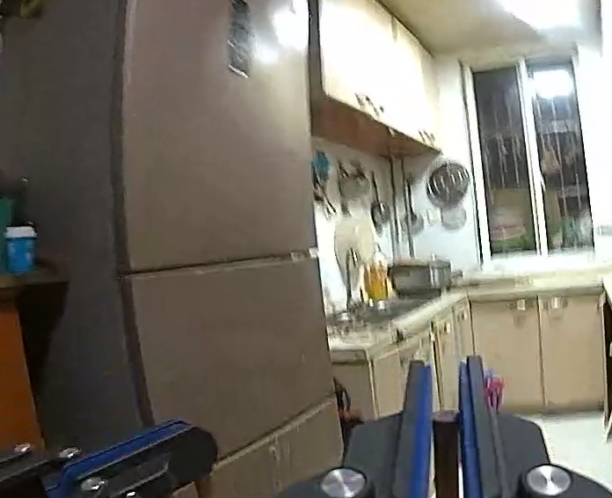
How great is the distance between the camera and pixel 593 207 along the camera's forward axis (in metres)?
3.009

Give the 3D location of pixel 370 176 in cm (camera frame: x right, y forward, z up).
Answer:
(37.7, 316.5, 42.9)

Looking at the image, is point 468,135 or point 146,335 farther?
point 468,135

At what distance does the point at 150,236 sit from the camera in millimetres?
866

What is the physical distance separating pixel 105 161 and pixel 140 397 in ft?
1.268

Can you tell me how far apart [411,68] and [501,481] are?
10.060 ft

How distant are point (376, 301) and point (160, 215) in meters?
2.074

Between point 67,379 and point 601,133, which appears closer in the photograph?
point 67,379

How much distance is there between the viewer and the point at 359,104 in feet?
7.017

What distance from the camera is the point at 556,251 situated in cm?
317.7

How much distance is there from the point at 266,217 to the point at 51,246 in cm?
45.5

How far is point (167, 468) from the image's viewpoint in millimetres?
158

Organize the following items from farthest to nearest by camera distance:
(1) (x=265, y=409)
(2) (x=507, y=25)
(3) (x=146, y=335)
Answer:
(2) (x=507, y=25), (1) (x=265, y=409), (3) (x=146, y=335)

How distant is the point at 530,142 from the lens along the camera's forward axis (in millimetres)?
3204

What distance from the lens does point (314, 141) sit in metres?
2.632

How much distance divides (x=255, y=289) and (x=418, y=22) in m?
2.327

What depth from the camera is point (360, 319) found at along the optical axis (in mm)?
2191

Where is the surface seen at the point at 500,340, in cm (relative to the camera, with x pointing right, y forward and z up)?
(105.9, 280.8, -50.9)

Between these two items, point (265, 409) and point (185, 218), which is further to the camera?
point (265, 409)

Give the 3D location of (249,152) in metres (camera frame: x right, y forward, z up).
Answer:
(-0.120, 1.090, 0.193)

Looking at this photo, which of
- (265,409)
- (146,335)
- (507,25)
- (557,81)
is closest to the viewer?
(146,335)

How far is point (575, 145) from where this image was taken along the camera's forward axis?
307.7 cm

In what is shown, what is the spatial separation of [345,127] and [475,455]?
242.1 centimetres
